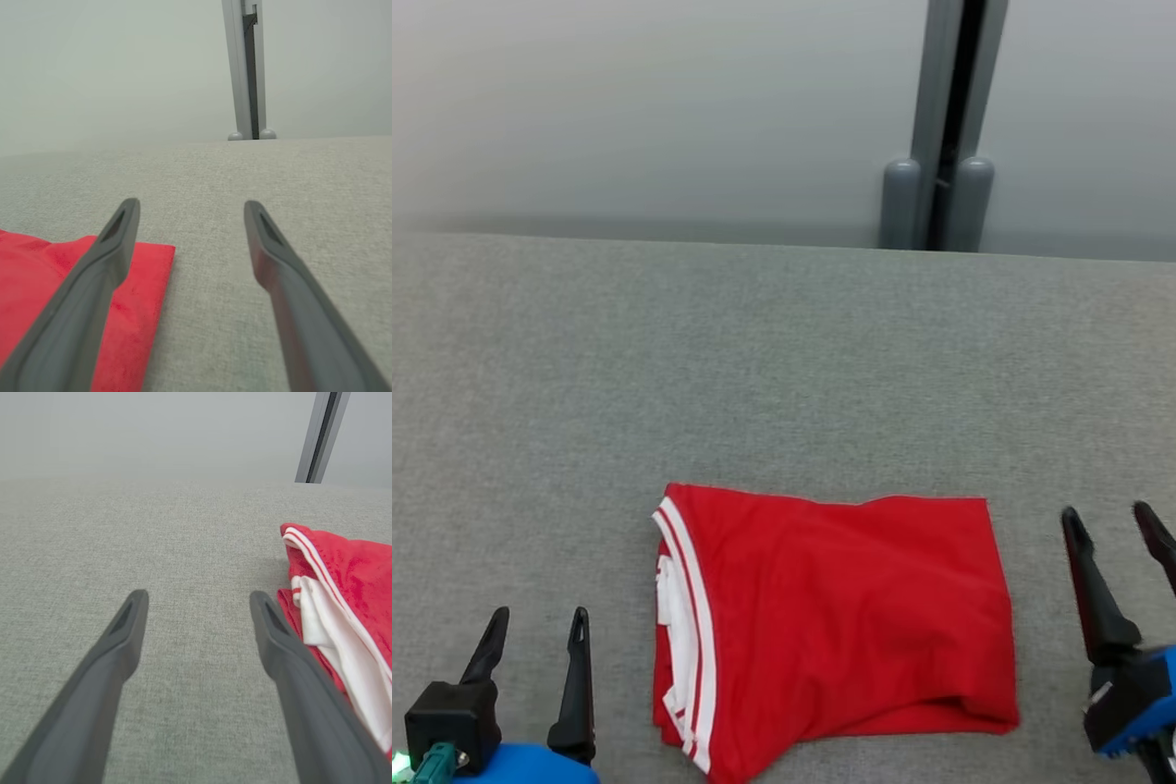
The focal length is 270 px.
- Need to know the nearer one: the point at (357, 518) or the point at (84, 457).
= point at (357, 518)
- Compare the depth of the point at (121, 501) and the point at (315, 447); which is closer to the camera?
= point at (121, 501)
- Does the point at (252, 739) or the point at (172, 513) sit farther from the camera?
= point at (172, 513)
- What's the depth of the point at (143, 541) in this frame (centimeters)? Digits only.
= 24.2
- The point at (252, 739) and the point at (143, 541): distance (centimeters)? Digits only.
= 17.8
